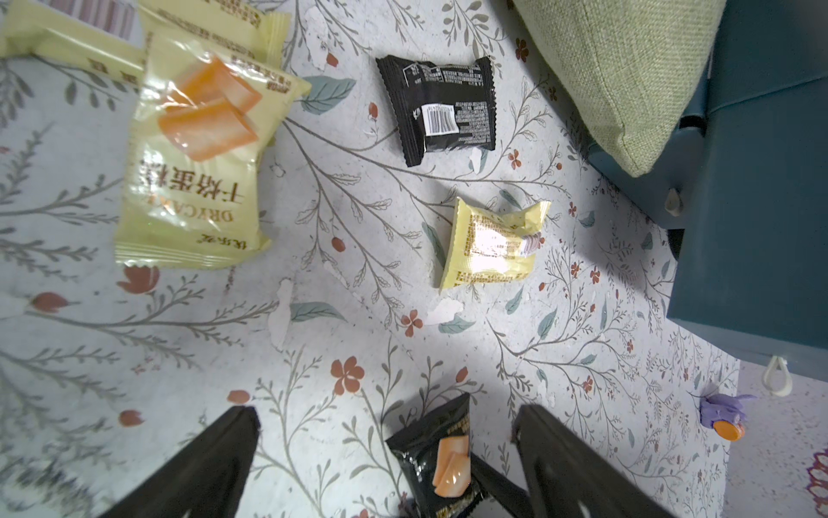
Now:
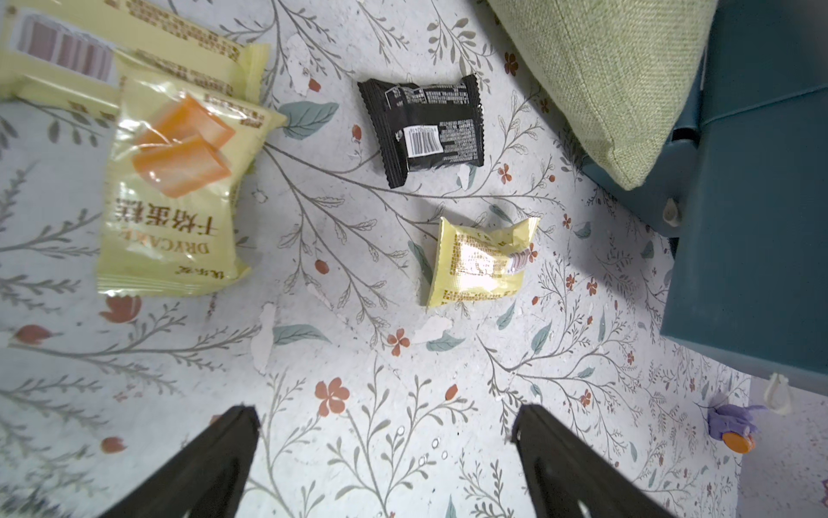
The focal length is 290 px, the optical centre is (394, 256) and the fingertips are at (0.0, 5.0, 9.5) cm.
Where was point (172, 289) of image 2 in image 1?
[191, 260]
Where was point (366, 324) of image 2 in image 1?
[381, 304]
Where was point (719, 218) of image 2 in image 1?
[727, 203]
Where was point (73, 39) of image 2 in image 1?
out of view
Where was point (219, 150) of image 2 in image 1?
[246, 114]
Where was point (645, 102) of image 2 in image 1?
[658, 86]
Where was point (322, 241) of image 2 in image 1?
[339, 218]
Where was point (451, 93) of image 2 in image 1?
[466, 74]
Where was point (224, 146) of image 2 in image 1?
[250, 110]
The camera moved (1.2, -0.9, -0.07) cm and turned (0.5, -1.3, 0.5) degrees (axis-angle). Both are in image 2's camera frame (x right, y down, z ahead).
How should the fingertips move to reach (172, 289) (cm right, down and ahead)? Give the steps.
In image 1: (191, 260)
Lens distortion: small
Corrected for the turn = (191, 260) rotated by (-0.5, 1.3, -0.5) degrees = (201, 264)
Parallax in x = 201 − 172 = 29 px
Pixels from centre = 201 − 394 = -193 px
Depth = (focal length × move right − pixels from centre × move ahead) ÷ parallax = (290 × 1.2 − (-193) × (-0.07)) ÷ 29 = (348 − 13.51) ÷ 29 = 334.49 ÷ 29 = 11.5 cm
Right of the camera = (x − centre x) × depth ÷ focal length = (172 − 394) × 11.5 ÷ 290 = -8.8 cm
Down from the camera = (y − centre y) × depth ÷ focal length = (289 − 256) × 11.5 ÷ 290 = 1.3 cm
Offset = (right, down, depth) − fingertips = (-8.8, 1.3, 11.5) − (0.0, 5.0, 9.5) = (-8.8, -3.7, 2.0) cm
Between the fingers? no
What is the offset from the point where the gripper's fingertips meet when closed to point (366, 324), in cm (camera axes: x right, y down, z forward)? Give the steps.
In image 1: (381, 304)
Lens distortion: small
Corrected for the turn = (381, 304) rotated by (-0.5, 1.3, -0.5) degrees = (388, 307)
Parallax in x = 388 − 366 = 22 px
Pixels from centre = 388 − 394 = -6 px
Depth = (focal length × move right − pixels from centre × move ahead) ÷ parallax = (290 × 1.2 − (-6) × (-0.07)) ÷ 22 = (348 − 0.42) ÷ 22 = 347.58 ÷ 22 = 15.8 cm
Right of the camera ≈ -1.5 cm
Down from the camera ≈ 3.5 cm
Offset = (right, down, depth) − fingertips = (-1.5, 3.5, 15.8) − (0.0, 5.0, 9.5) = (-1.5, -1.5, 6.3) cm
Between the fingers? no
